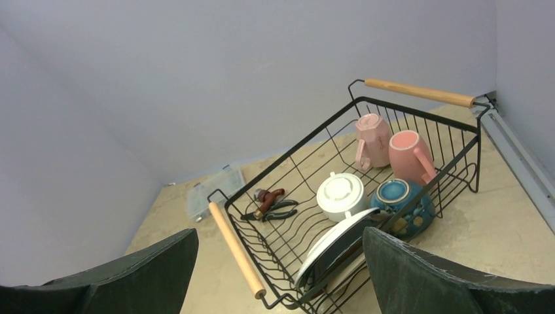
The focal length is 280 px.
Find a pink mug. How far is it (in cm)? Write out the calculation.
Position in the image: (411, 159)
Edge pixels: (391, 165), (430, 153)
Span in pixels = sqrt((430 - 391)^2 + (165 - 153)^2) = 41 px
Physical span: about 7.9 cm
Distance from the camera = focal length * physical span / span in pixels = 280 * 7.9 / 41 = 54.0 cm
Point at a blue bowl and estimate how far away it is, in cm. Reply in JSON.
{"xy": [398, 191], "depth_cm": 52.8}
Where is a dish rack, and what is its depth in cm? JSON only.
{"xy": [276, 242], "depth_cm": 69.2}
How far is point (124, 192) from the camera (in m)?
1.031
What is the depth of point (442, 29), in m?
0.654
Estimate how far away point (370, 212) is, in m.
0.442
